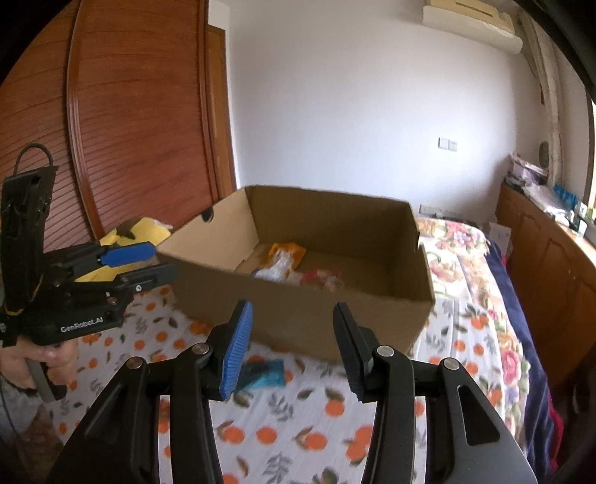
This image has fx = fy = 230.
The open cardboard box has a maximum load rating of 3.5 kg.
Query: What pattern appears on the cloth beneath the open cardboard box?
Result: The cloth bears a printed pattern of round orange fruits and leaves.
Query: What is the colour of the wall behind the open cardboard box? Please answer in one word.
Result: White
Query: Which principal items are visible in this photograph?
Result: The photograph shows an open box containing packets, a bed with printed covers, black gripper devices, wooden cabinetry and a wall-mounted air conditioner.
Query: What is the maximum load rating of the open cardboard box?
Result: The maximum load rating of the open cardboard box is 3.5 kg.
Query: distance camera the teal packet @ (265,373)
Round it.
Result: 0.22 m
